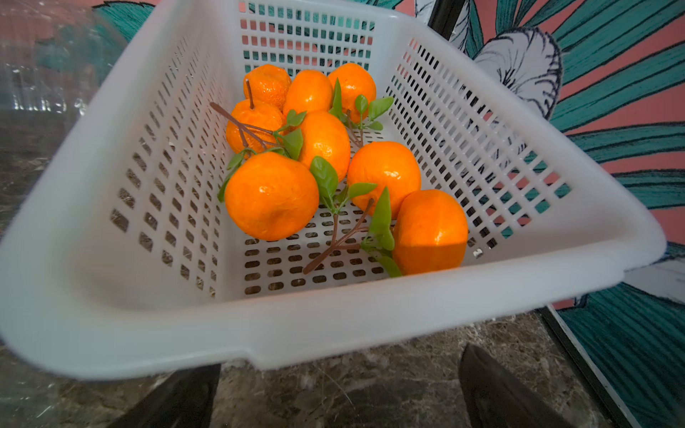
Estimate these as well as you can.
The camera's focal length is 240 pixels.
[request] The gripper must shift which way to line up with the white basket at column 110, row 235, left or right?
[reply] Left.
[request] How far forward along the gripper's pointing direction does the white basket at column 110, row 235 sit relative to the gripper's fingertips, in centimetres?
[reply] 0.8 cm.
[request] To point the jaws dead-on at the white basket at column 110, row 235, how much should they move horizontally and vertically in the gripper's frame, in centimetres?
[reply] Left 7.9 cm, up 4.7 cm.
